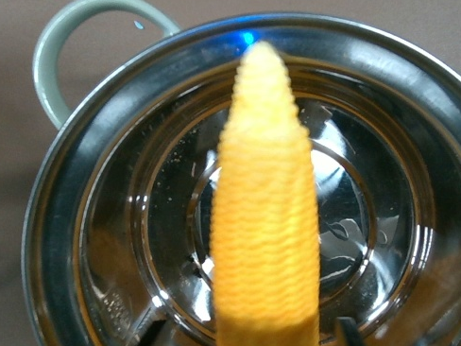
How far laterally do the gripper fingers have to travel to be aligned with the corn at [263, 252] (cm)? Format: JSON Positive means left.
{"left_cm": -0.4}
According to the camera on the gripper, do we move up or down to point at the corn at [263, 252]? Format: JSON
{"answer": "up"}
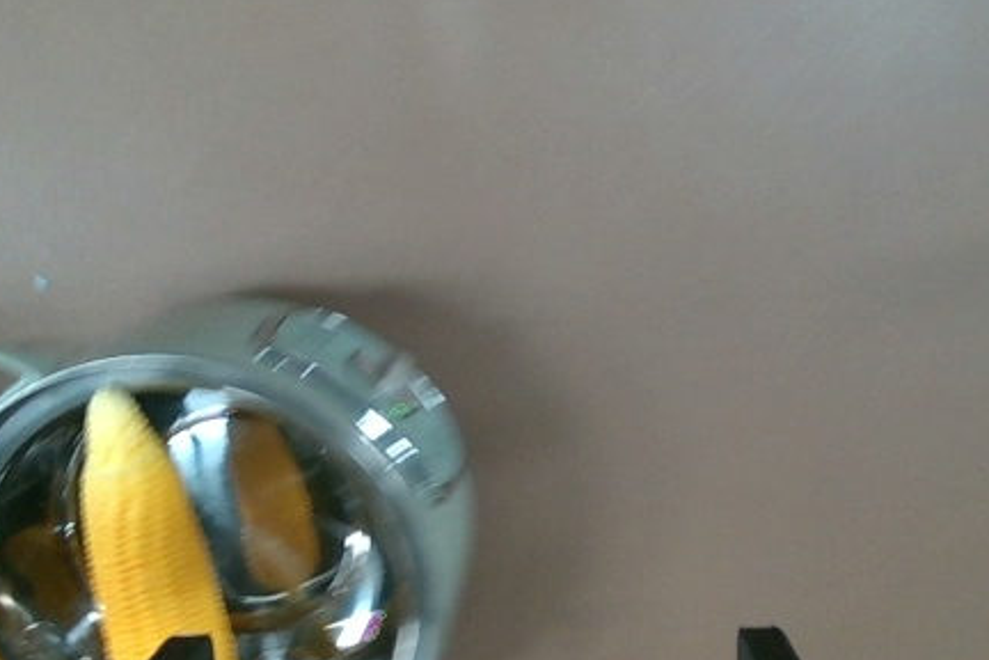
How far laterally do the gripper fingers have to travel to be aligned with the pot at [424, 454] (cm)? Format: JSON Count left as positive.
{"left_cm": 4.0}
